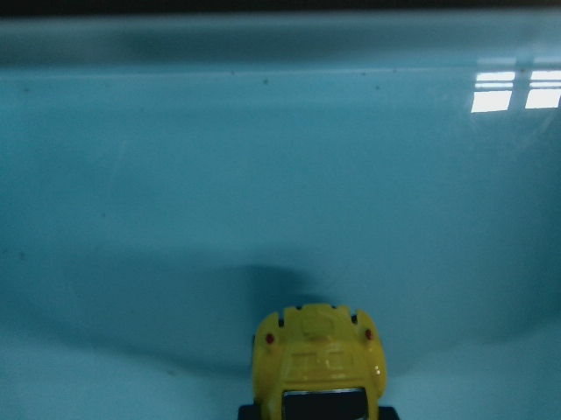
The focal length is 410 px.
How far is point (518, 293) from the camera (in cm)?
17.0
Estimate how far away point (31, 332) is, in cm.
17.5
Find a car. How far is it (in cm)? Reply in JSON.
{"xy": [318, 353], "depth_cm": 12.5}
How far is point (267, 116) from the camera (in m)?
0.142
